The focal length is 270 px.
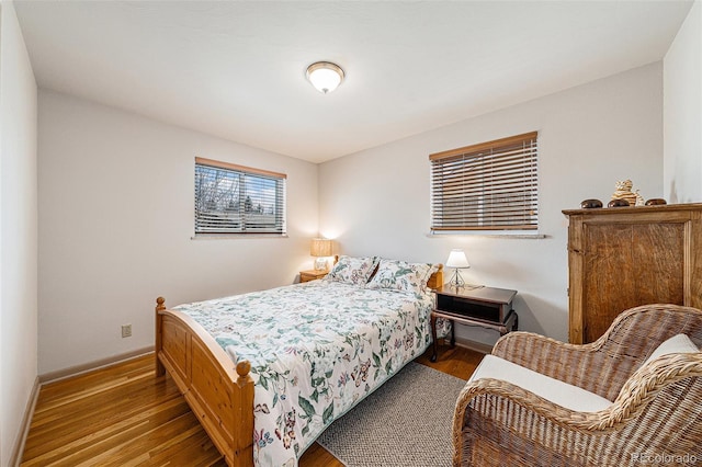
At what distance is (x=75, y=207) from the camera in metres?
2.45

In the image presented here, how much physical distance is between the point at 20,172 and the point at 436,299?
333cm

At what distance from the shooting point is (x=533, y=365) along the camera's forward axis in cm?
159

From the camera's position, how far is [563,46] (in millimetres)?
1820

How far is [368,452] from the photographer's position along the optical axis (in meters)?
1.57

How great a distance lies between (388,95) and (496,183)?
56.2 inches

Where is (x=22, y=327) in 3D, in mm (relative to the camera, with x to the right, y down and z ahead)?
(-2179, 622, 1773)

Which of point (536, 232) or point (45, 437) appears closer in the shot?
point (45, 437)

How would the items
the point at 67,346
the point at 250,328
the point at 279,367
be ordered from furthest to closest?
the point at 67,346, the point at 250,328, the point at 279,367

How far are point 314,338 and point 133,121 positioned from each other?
2.90 m

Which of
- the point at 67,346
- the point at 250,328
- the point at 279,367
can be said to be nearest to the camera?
the point at 279,367

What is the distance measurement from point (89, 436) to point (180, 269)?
5.46 feet

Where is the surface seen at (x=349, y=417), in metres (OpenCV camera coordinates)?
(-0.01, 1.29, 1.88)

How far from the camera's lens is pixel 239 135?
336cm

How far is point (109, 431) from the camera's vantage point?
68.4 inches

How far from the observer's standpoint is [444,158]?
10.4ft

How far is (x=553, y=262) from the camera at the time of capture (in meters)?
2.45

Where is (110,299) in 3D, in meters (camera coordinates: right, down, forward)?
(-2.36, 0.65, 2.62)

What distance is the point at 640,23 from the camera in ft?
5.38

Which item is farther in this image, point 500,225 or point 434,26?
point 500,225

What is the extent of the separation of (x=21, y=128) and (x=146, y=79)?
86 centimetres

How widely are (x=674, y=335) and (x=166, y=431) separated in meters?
2.82
